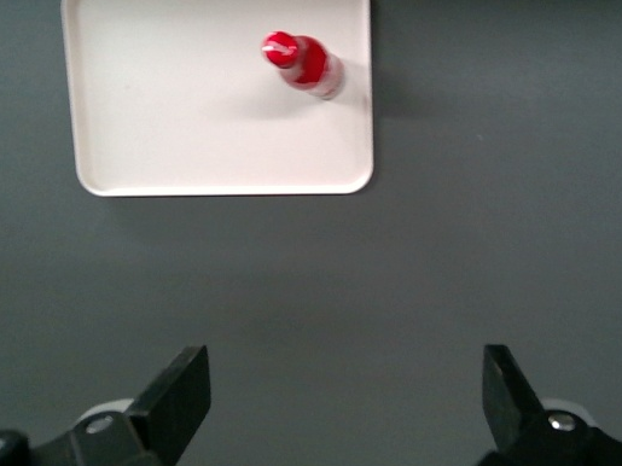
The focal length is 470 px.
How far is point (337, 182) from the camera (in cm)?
57.4
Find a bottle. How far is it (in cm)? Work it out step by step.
Pixel: (309, 69)
Endpoints: (286, 81), (319, 44)
Apparent size = √((319 - 286)² + (81 - 44)²) = 50 px
Physical size ≈ 4.7 cm
Depth = focal length · physical size / apparent size = 470 · 4.7 / 50 = 44.2 cm
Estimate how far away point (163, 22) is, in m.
0.571
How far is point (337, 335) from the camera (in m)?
0.597
